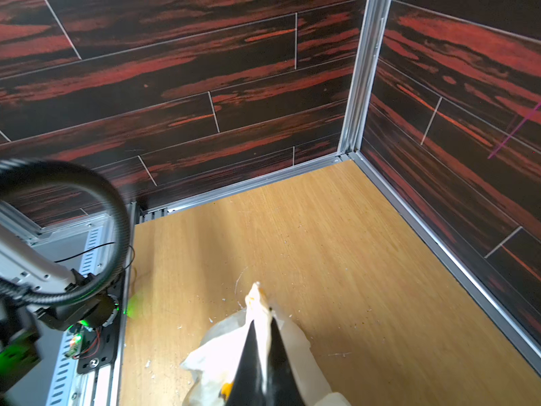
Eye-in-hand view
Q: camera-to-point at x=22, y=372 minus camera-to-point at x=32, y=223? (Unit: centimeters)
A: -47.6 cm
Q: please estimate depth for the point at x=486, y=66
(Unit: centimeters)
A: 37.8 cm
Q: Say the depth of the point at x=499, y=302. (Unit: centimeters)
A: 47.3 cm
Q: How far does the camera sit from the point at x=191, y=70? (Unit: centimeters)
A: 50.7 cm
